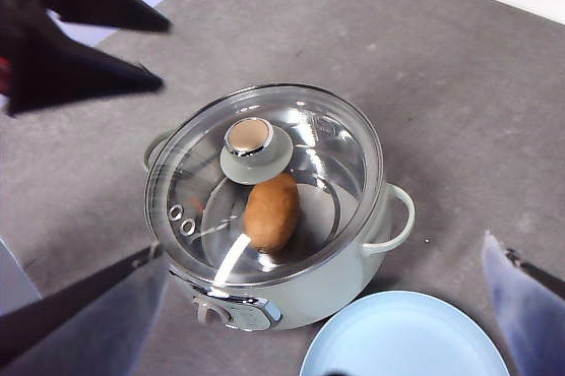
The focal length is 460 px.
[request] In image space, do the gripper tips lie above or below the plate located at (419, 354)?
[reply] Above
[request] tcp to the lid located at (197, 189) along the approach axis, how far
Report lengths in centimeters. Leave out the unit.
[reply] 35.9
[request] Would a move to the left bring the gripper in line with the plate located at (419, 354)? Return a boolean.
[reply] False
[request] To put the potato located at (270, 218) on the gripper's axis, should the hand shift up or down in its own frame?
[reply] down
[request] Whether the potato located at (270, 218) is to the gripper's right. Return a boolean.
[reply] False
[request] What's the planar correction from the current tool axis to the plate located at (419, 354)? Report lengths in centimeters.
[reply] right 9.1, down 27.1
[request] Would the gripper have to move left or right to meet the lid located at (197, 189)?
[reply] left
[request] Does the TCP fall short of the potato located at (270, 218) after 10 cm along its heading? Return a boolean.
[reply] True
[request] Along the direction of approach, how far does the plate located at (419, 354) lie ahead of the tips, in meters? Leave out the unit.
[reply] 0.248
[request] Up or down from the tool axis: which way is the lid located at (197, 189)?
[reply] down
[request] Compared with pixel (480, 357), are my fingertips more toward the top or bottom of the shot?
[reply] Top
